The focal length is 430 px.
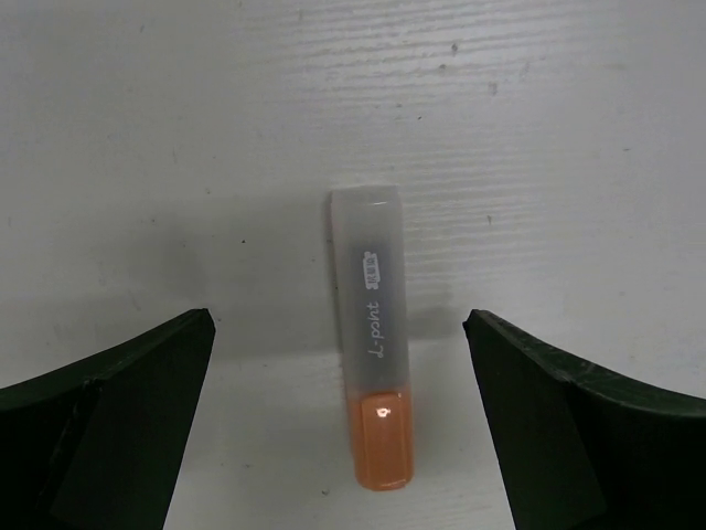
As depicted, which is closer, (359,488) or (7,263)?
(7,263)

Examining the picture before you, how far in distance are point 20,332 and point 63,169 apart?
6.2 cm

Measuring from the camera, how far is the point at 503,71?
0.141m

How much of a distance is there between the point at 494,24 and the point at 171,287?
5.48 inches

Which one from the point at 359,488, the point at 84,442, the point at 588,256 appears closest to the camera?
the point at 84,442

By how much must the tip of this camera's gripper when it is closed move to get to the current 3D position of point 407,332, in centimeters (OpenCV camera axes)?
(2.5, 0.7, 1.3)

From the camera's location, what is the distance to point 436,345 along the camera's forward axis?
165 mm

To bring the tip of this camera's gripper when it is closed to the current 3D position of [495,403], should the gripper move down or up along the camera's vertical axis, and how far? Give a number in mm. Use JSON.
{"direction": "down", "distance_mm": 22}

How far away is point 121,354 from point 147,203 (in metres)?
0.063

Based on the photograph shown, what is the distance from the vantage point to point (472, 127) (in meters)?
0.145

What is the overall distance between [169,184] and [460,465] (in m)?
0.157

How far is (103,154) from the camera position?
0.139 m

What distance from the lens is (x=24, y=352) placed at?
155 mm

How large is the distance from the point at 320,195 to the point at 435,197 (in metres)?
0.040

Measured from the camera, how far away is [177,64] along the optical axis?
0.134m

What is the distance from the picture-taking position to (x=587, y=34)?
13.9 centimetres

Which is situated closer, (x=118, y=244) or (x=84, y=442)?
(x=84, y=442)

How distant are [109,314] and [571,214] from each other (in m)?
0.170

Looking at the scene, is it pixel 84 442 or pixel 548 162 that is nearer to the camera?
pixel 84 442

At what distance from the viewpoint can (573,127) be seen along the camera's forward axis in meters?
0.147

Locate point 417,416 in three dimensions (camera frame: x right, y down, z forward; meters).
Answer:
(0.025, 0.058, 0.173)

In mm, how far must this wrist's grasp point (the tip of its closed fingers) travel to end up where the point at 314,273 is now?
18

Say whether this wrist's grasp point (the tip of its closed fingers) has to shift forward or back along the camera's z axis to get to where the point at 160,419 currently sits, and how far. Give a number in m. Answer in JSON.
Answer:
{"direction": "back", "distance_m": 0.038}

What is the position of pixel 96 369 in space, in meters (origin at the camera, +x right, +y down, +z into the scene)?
(-0.055, 0.021, 0.091)

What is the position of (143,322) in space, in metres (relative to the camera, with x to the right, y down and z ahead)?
(-0.076, 0.019, 0.155)

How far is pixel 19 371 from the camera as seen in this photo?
0.513ft

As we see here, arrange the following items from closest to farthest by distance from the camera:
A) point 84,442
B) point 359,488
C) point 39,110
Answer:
point 84,442, point 39,110, point 359,488
